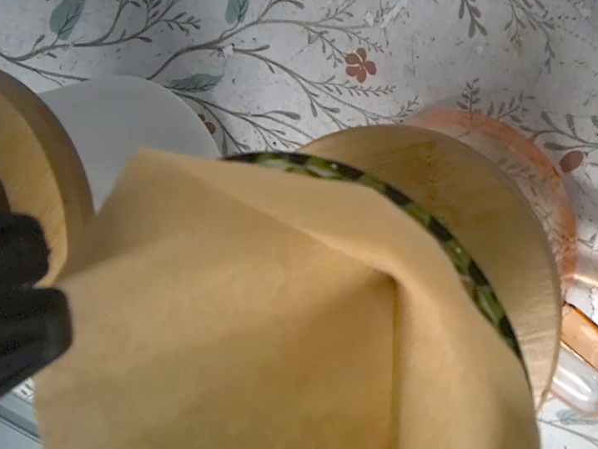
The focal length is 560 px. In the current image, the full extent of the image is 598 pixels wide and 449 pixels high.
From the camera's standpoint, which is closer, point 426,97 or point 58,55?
point 426,97

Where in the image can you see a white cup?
[133, 115]

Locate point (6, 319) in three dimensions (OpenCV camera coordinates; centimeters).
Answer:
(-3.8, 1.2, 9.6)

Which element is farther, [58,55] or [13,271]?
[58,55]

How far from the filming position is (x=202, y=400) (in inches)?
5.56

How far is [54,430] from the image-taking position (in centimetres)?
13.2

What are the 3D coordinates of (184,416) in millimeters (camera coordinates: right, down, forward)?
(-22, 39, 140)

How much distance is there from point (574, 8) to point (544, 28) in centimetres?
1.4

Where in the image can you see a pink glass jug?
(530, 184)

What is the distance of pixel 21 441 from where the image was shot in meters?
0.400

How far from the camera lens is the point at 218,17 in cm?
28.2

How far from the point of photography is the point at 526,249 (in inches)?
5.37

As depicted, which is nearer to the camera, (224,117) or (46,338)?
(46,338)

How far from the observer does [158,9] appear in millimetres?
297

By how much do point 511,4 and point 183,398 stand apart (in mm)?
180

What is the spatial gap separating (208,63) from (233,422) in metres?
0.189

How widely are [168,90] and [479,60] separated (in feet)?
0.482

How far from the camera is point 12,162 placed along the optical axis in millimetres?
215

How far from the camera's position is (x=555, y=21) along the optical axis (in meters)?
0.207
